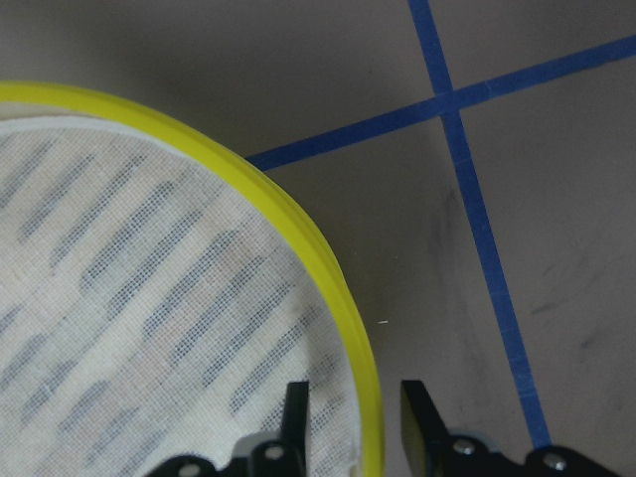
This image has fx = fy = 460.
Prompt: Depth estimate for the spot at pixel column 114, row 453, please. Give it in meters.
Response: 0.173m

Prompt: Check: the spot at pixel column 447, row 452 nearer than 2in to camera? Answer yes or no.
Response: No

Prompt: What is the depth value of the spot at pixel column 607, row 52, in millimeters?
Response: 234mm

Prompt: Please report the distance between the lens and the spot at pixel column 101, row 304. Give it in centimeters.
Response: 17.1cm

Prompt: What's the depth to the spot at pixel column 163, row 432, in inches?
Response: 6.7in

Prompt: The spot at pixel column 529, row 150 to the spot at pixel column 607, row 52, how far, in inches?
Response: 2.5in

